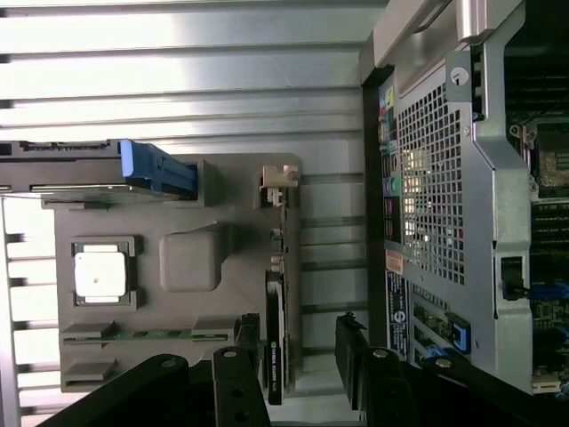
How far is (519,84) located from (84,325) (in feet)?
1.425

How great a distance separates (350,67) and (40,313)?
362 mm

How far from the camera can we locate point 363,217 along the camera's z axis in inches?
12.72

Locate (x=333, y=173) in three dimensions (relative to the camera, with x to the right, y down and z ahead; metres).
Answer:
(0.046, -0.041, 0.321)

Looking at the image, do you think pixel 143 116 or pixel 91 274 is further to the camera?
pixel 143 116

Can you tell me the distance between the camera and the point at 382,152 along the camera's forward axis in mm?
298

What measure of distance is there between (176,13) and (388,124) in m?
0.214

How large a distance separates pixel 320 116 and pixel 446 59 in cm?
16.0

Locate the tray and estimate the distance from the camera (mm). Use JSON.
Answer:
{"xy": [186, 205], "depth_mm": 275}

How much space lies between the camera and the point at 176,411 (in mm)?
96

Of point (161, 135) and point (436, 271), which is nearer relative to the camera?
point (436, 271)

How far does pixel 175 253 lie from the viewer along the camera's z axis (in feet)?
0.570

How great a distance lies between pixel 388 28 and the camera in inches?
9.21

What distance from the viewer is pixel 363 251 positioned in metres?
0.325

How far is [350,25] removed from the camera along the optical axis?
0.316 meters

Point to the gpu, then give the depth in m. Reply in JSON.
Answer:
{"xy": [276, 302], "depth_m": 0.241}

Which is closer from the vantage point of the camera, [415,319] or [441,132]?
[441,132]

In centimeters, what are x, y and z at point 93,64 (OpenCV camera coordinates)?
(-17.1, -13.8, 31.3)

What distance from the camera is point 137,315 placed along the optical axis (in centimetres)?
31.2
